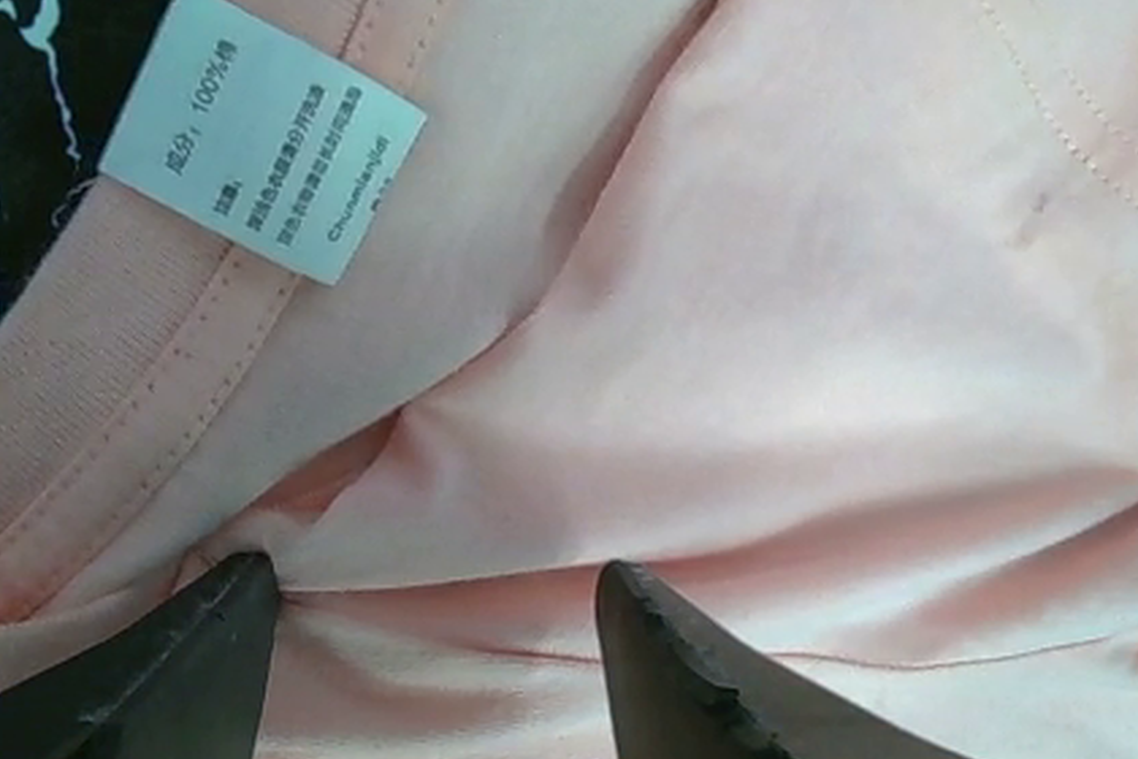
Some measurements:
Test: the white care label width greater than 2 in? No
